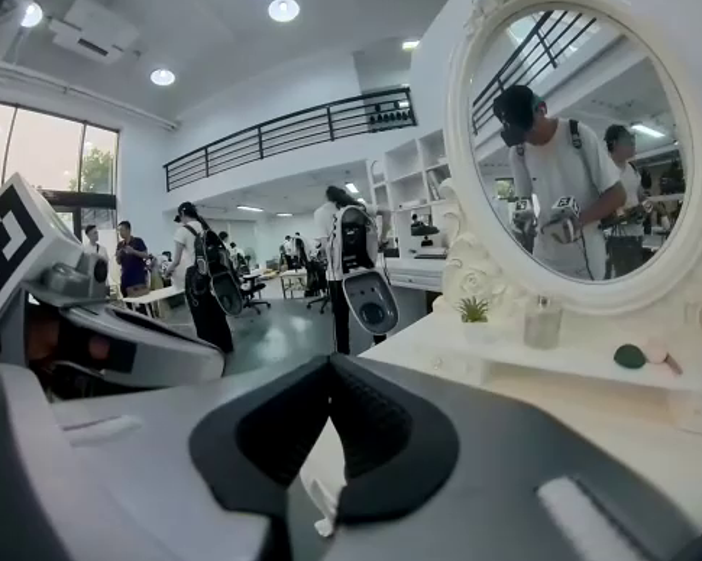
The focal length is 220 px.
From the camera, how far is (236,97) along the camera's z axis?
323.5 centimetres

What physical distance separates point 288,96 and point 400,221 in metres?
3.535

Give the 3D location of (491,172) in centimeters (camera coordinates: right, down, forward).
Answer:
(31.4, -22.2, 40.2)

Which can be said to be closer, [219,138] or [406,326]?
[406,326]

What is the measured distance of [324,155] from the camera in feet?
11.274

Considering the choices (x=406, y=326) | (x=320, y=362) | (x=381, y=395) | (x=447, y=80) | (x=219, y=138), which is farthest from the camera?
(x=219, y=138)

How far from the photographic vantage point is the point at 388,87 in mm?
3160

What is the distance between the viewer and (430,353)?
1.524 feet

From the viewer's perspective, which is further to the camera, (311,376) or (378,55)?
(378,55)

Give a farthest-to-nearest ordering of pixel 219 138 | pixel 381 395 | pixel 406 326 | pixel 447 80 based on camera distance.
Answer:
pixel 219 138, pixel 406 326, pixel 447 80, pixel 381 395

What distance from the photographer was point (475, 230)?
0.439 metres

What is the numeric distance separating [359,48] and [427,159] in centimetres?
360.6

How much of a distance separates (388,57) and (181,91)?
4.544m

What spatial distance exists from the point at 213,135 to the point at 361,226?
4.530 m

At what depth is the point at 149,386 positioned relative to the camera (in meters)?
0.095

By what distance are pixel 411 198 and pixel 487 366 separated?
1.969 metres

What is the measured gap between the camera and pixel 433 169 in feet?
5.619

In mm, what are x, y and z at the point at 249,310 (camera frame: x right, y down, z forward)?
(-1777, 567, 3666)

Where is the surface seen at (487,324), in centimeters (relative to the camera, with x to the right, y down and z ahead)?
(25.3, 8.8, 38.3)

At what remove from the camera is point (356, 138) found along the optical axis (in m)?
3.293

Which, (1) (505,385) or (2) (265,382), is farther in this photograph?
(1) (505,385)

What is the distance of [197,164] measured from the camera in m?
3.753

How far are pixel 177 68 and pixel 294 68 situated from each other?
8.148ft
